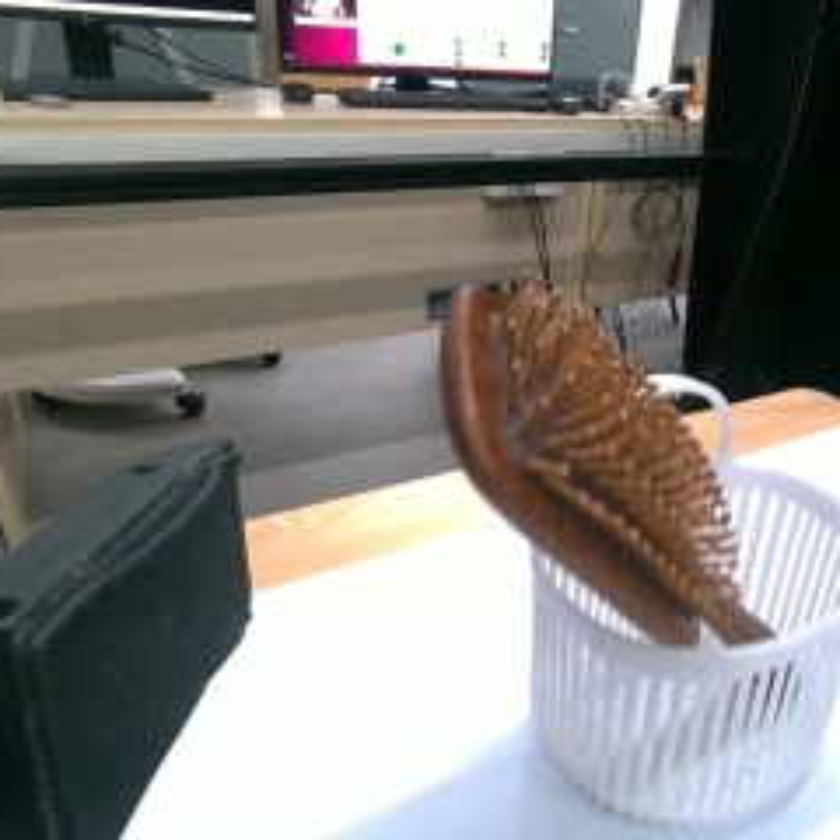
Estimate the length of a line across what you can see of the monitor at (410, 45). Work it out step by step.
Physical span ≈ 60.1 cm
Opposite edges: (281, 45), (551, 45)
Span in the image = 551 - 281 = 270 px
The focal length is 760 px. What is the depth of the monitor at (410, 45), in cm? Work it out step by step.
Distance from the camera = focal length * physical span / span in the image = 760 * 60.1 / 270 = 169.2 cm
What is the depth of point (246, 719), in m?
0.313
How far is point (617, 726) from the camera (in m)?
0.259
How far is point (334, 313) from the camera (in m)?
1.472
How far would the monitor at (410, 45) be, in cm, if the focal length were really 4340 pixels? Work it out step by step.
Distance from the camera = focal length * physical span / span in the image = 4340 * 60.1 / 270 = 966.1 cm
